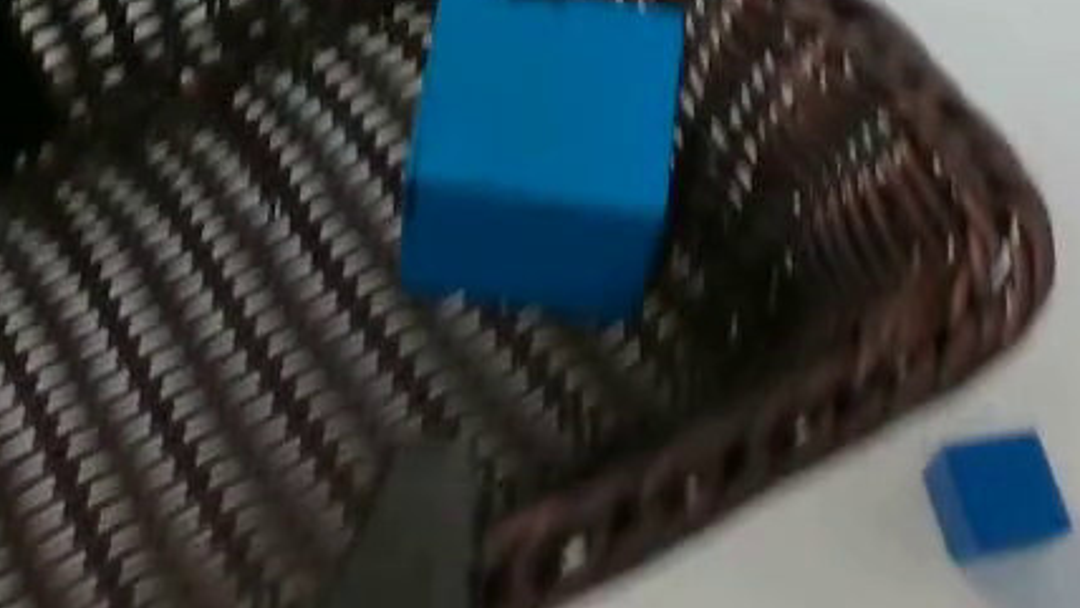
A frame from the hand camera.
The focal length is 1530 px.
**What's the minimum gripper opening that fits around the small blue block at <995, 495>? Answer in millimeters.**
34 mm.

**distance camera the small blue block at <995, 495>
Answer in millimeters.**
434 mm.

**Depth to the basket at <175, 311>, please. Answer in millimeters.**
435 mm.

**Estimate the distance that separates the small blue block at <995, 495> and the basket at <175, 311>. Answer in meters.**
0.236 m.

